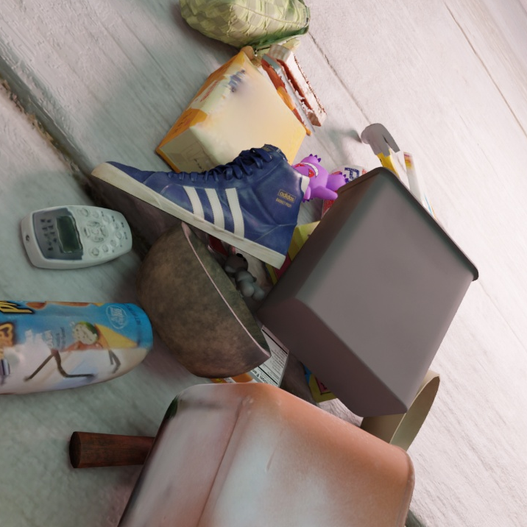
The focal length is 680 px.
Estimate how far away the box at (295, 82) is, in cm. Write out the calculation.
Edges: (272, 45), (325, 119)
Actual size ≈ 12.9 cm
Size in the image = sqrt((325 - 272)^2 + (119 - 45)^2) = 91 px
Depth = focal length * actual size / size in the image = 680 * 12.9 / 91 = 96.4 cm
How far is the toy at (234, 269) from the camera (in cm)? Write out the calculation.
Edges: (213, 236), (259, 301)
Actual size ≈ 9.3 cm
Size in the image = sqrt((259 - 213)^2 + (301 - 236)^2) = 80 px
Depth = focal length * actual size / size in the image = 680 * 9.3 / 80 = 79.1 cm
